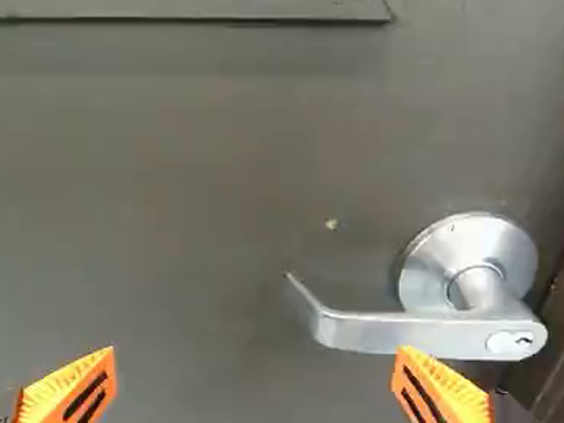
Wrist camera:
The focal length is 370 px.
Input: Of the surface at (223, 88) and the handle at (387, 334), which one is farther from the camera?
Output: The surface at (223, 88)
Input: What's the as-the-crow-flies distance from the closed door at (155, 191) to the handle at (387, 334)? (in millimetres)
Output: 168 mm
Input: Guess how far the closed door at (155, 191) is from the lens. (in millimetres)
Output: 246 mm
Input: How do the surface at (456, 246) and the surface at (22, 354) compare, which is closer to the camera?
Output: The surface at (456, 246)
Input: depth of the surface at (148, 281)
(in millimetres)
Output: 266 mm
